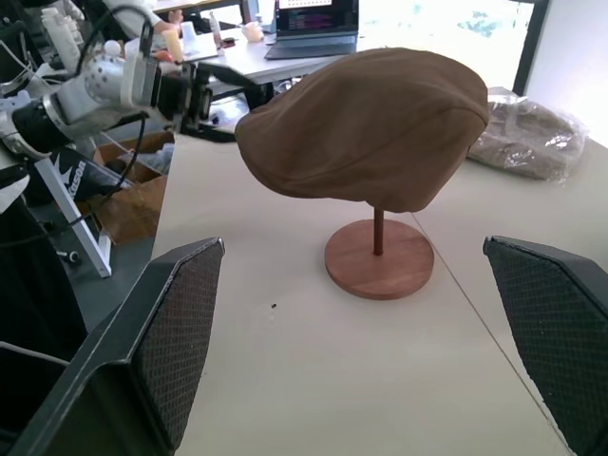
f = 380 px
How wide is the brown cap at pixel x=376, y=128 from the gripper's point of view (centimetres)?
About 14.0 cm, judging by the image.
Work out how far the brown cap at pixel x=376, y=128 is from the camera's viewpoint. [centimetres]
It's about 31.8 cm away.
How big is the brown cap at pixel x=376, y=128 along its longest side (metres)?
I'd guess 0.218 m.
